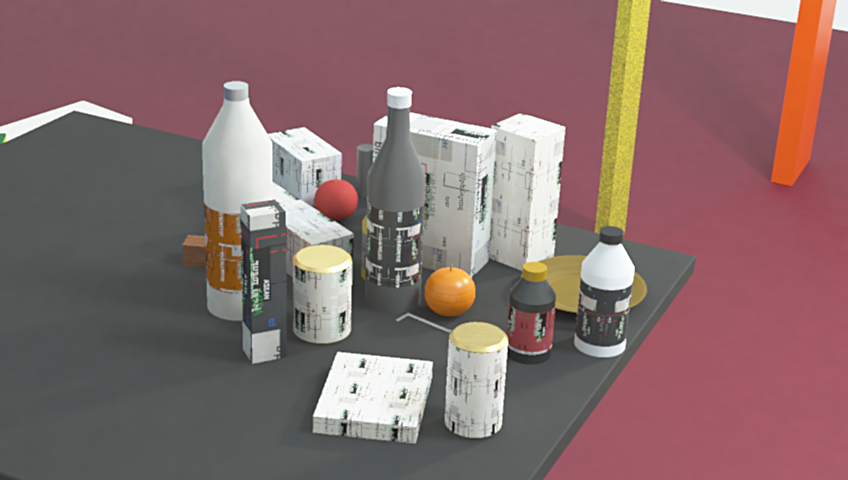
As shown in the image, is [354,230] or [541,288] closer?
[541,288]

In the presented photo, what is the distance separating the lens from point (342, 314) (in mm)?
1778

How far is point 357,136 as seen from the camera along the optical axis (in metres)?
4.780

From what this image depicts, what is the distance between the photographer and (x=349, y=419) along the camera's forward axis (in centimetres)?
159.2

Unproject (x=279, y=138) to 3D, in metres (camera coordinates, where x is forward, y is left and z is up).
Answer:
(2.202, 0.228, 0.160)

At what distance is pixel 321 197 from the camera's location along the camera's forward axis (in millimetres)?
2097

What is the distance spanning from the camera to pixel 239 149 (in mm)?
1737

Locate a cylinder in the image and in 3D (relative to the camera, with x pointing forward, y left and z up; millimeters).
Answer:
(363,168), at (2184, 95, 112)

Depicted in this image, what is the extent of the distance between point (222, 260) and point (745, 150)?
10.875ft

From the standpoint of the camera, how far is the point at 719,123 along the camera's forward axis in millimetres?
5031

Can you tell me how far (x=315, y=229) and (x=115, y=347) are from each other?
329 mm

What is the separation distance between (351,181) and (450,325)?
1.613ft

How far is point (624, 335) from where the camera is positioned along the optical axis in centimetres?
179.1

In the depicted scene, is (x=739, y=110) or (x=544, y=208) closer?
(x=544, y=208)

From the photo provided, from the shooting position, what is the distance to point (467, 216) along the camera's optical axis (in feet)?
6.334

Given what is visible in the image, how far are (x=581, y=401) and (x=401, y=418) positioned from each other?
23.5cm

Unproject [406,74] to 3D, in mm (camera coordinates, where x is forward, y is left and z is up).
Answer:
(5384, 68, 639)
